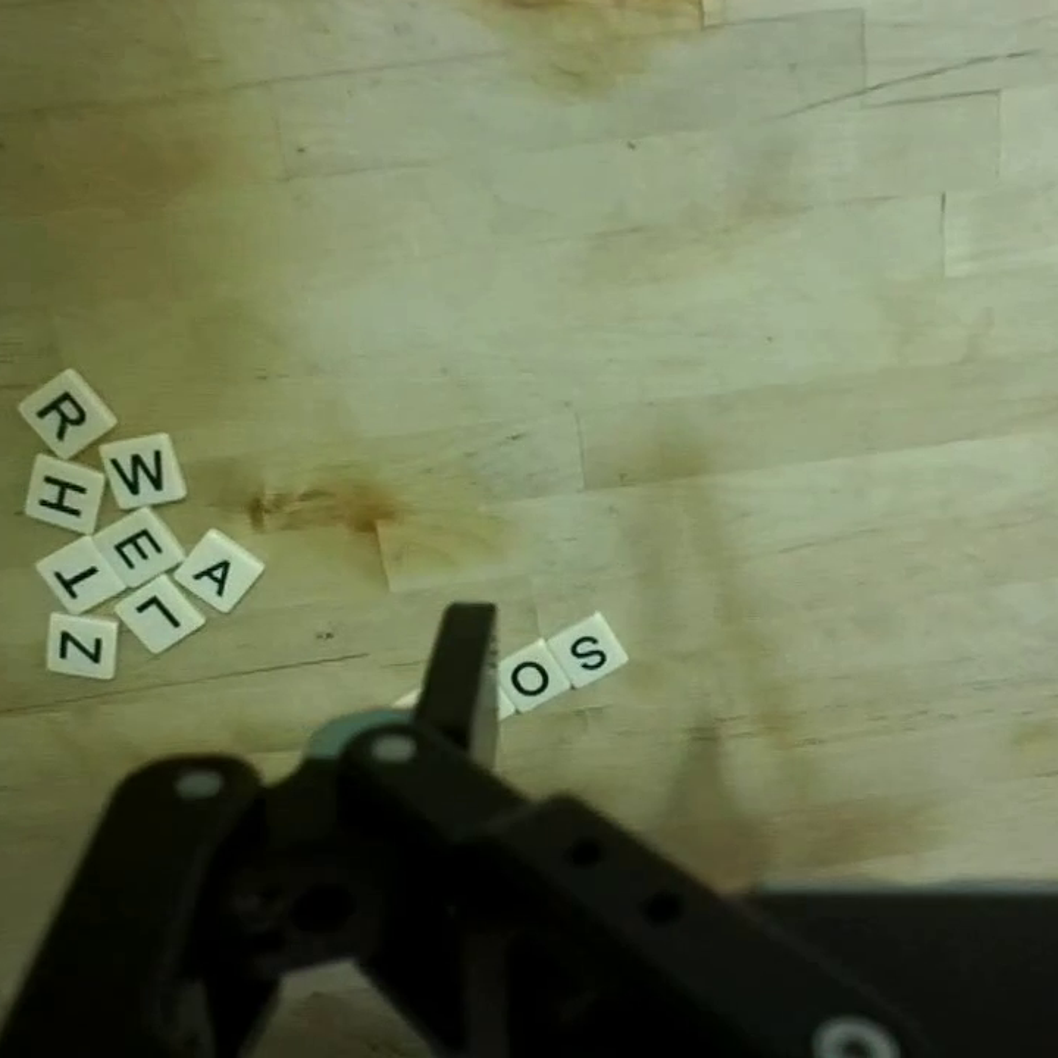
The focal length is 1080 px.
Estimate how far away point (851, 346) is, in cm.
29.8
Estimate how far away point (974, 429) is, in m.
0.308
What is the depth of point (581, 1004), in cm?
8.3
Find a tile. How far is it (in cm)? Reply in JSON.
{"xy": [65, 413], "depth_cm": 28.9}
